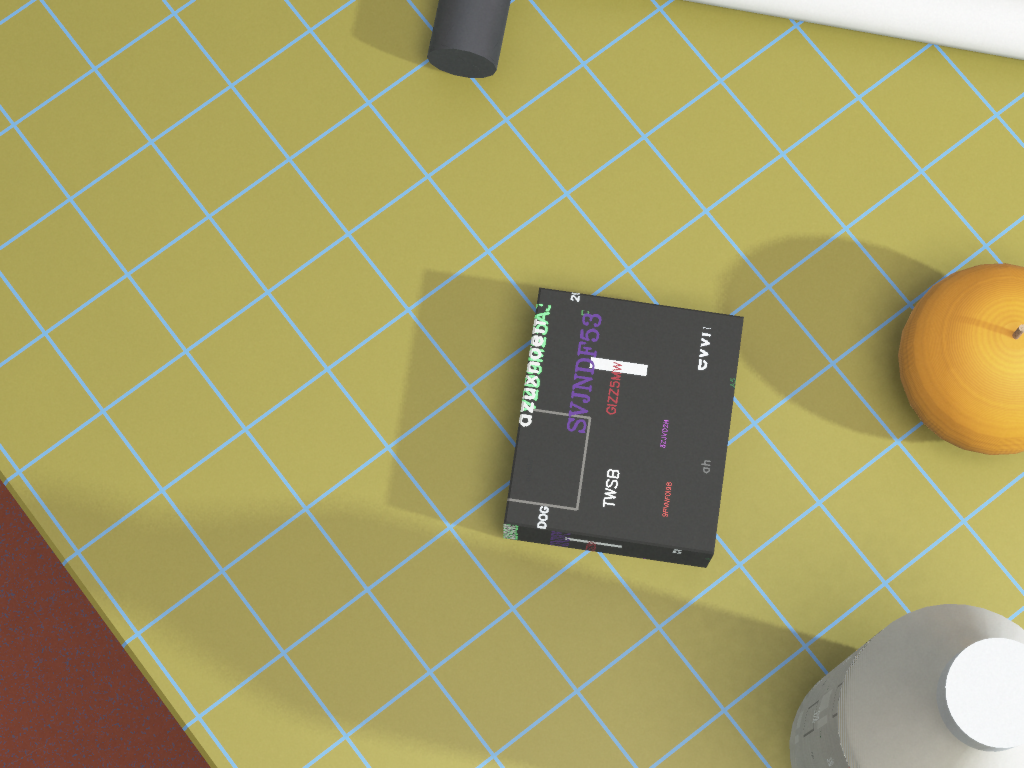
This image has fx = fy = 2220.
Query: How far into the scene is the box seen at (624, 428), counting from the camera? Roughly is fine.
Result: I'd say 79 cm.
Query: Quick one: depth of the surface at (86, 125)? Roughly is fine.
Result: Approximately 85 cm.
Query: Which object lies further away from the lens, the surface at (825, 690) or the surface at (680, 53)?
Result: The surface at (680, 53) is the farther one.
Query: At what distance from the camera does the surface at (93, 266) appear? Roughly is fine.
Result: Roughly 84 cm.
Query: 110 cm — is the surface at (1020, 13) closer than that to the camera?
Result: Yes
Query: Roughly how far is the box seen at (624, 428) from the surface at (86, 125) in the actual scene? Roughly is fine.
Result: About 24 cm, straight-line.
